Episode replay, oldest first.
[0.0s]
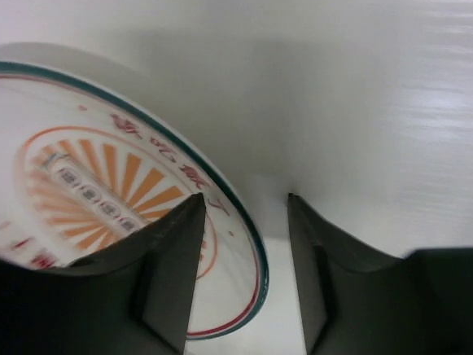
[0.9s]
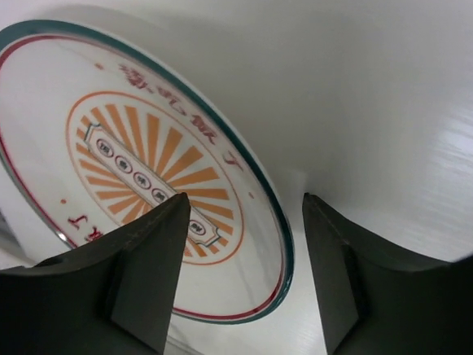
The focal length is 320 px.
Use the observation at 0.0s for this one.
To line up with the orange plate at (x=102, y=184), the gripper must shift left.
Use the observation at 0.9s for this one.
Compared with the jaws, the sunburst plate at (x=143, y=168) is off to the left.
